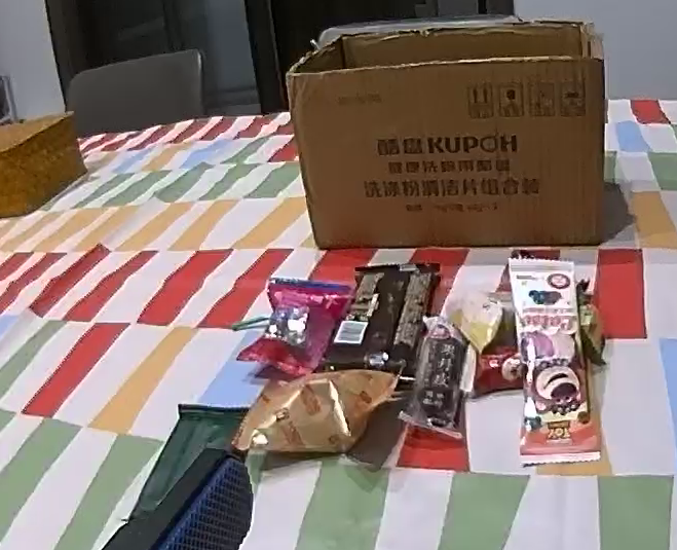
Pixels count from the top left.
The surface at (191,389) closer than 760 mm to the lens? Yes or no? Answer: yes
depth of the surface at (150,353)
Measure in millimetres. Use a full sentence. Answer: The range from the camera to the surface at (150,353) is 448 mm.
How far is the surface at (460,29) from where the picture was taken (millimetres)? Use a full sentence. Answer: The photo places the surface at (460,29) at a depth of 545 mm.
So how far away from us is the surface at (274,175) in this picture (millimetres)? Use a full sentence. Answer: The surface at (274,175) has a depth from the camera of 732 mm.
